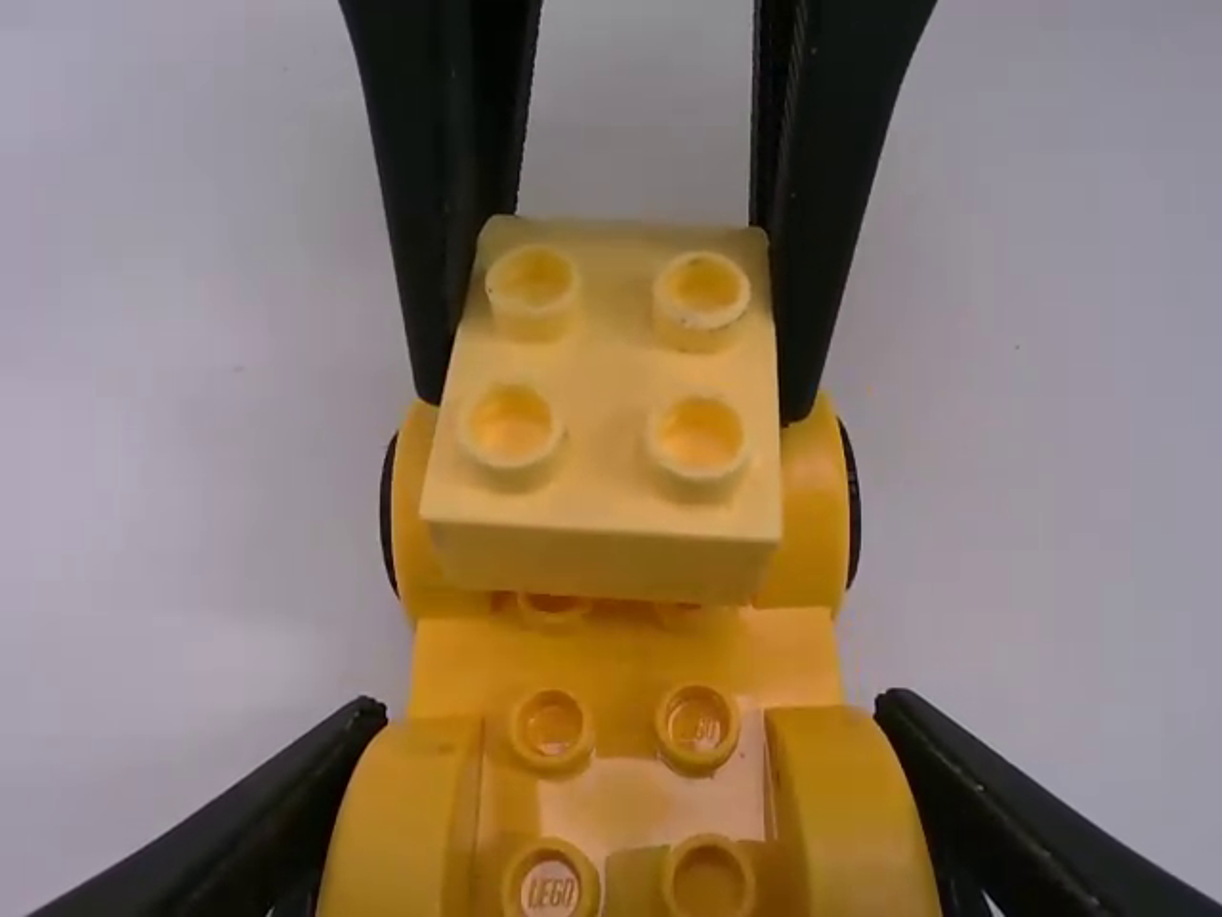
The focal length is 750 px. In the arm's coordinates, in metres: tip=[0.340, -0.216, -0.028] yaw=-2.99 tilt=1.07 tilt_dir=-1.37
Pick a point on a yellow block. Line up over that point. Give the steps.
Yellow block: at (604, 463)
Spot straight below the gripper: (631, 736)
Error right in the image: about 0.001 m
Error up in the image: about 0.013 m
Image right, in the arm's axes = (cos(yaw), sin(yaw)) = (cos(-2.99), sin(-2.99)) = (-0.989, -0.151)
Image up, in the arm's axes = (-sin(yaw), cos(yaw)) = (0.151, -0.989)
Move = error right * image right + error up * image up = 0.001 * (-0.989, -0.151) + 0.013 * (0.151, -0.989) = (0.001, -0.013) m
Target = tip + move = (0.340, -0.216) + (0.001, -0.013) = (0.341, -0.229) m
Distance to move = sqrt(0.001^2 + (-0.013)^2) = 0.013 m
Already lined up (within 0.02 m)? 0.013 < 0.02, so yes
